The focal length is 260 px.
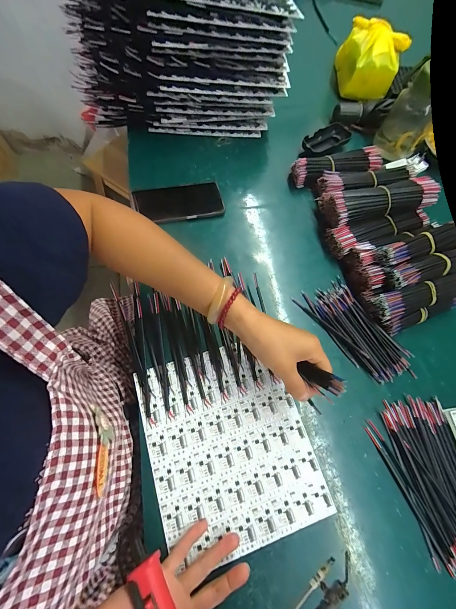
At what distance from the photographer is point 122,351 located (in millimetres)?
493

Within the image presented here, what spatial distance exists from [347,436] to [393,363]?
12.6 centimetres

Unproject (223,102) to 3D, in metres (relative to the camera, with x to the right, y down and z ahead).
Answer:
(-0.009, -0.384, 0.502)

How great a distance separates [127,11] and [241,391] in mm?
581

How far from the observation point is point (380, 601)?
300 mm

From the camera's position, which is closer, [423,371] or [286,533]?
[286,533]

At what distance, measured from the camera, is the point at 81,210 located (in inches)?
11.17

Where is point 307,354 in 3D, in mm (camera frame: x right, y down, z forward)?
(90, 56, 300)

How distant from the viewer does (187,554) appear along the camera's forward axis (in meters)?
0.300

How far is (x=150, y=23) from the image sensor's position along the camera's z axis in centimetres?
40.3

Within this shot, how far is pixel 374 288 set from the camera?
0.417m

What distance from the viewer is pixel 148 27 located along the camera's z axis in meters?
0.408

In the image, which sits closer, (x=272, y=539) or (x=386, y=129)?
(x=272, y=539)

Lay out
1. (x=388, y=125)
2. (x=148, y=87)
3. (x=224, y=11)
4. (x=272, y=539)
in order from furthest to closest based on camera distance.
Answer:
(x=388, y=125), (x=148, y=87), (x=224, y=11), (x=272, y=539)

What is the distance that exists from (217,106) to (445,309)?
1.771ft

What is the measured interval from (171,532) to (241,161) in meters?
0.605

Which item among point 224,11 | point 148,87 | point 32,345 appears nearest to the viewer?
point 32,345

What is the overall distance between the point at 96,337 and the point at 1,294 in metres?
0.348

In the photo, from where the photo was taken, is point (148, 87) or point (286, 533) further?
point (148, 87)

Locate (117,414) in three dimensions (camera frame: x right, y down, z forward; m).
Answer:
(-0.122, 0.122, 0.292)

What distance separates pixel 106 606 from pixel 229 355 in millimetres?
281

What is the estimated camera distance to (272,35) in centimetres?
42.9

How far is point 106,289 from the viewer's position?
57.1 cm
